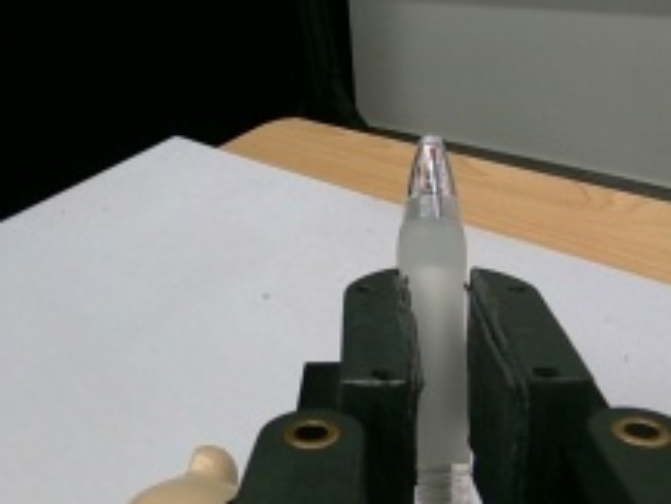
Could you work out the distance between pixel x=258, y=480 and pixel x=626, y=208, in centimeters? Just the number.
33.9
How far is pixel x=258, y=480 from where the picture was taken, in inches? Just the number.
2.4
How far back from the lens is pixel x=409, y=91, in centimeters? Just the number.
165.1
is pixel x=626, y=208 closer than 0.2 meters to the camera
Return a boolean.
False
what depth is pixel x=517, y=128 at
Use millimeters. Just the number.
1500
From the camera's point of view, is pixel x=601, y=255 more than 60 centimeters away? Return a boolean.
False
